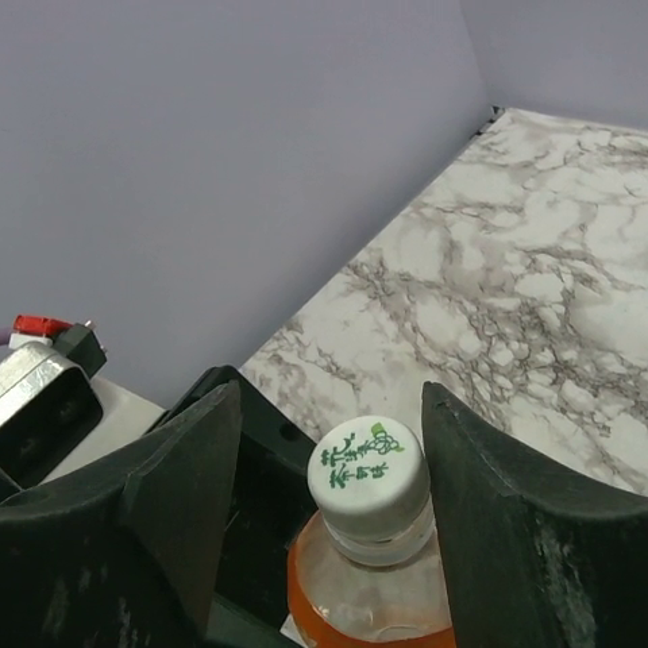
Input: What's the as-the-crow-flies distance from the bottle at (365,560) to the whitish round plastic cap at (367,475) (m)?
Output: 0.029
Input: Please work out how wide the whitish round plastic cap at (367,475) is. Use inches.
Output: 1.1
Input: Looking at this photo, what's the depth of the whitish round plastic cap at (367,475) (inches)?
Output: 4.9
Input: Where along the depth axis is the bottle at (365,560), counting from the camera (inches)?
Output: 5.4
